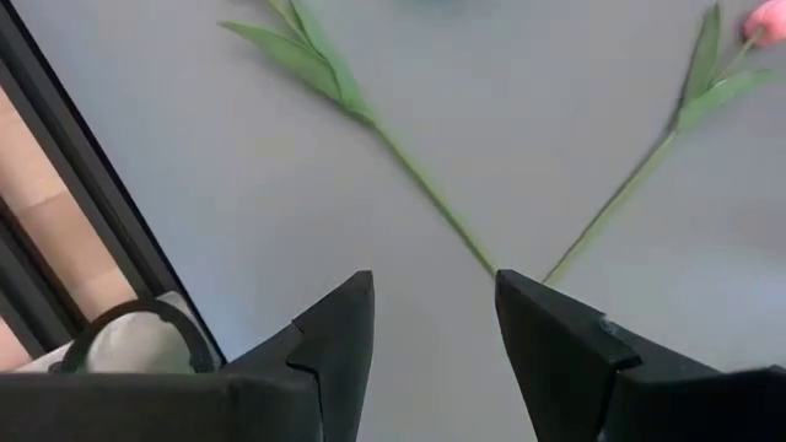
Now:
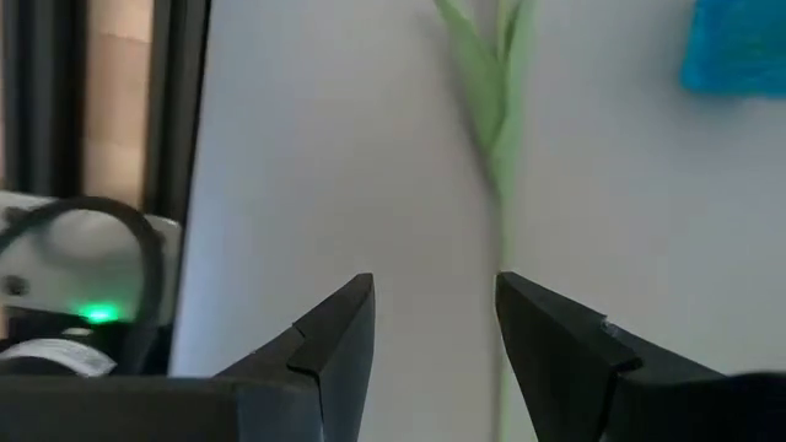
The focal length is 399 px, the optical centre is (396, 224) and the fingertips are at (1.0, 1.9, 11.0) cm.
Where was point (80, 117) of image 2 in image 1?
[52, 277]
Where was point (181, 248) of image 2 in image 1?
[191, 305]
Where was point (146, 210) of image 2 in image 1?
[148, 297]
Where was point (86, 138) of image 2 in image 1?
[68, 290]
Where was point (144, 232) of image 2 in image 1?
[161, 307]
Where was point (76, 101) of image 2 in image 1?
[41, 268]
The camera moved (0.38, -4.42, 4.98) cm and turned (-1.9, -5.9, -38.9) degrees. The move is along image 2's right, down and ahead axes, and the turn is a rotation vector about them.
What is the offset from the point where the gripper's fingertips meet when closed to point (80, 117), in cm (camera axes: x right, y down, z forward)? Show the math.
Same point in image 1: (52, 277)
Lens distortion: small
Corrected for the turn = (52, 277) rotated by (1.9, 5.9, 38.9) degrees = (157, 62)
Shift in x = 157 - 80 = 77 px
Pixels from centre = 157 - 396 = -239 px
Depth = (focal length * move right - pixels from centre * move ahead) / shift = (399 * 0.38 - (-239) * 4.98) / 77 = (151.62 - (-1190.22)) / 77 = 1341.84 / 77 = 17.4 cm
Right of the camera ≈ -14.0 cm
Down from the camera ≈ -4.8 cm
Offset = (right, down, depth) - fingertips = (-14.0, -4.8, 17.4) - (1.0, 1.9, 11.0) = (-15.0, -6.7, 6.4) cm
Between the fingers? no
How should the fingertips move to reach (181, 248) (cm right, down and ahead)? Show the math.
Same point in image 1: (191, 305)
Lens distortion: small
Corrected for the turn = (191, 305) rotated by (1.9, 5.9, 38.9) degrees = (237, 163)
Shift in y = 163 - 248 = -85 px
Pixels from centre = 163 - 224 = -61 px
Depth = (focal length * move down - pixels from centre * move ahead) / shift = (399 * (-4.42) - (-61) * 4.98) / (-85) = (-1763.58 - (-303.78)) / (-85) = -1459.8 / (-85) = 17.2 cm
Right of the camera = (x - centre x) * depth / focal length = (181 - 396) * 17.2 / 399 = -9.3 cm
Down from the camera = (y - centre y) * depth / focal length = (248 - 224) * 17.2 / 399 = 1.0 cm
Offset = (right, down, depth) - fingertips = (-9.3, 1.0, 17.2) - (1.0, 1.9, 11.0) = (-10.3, -0.9, 6.2) cm
Between the fingers? no
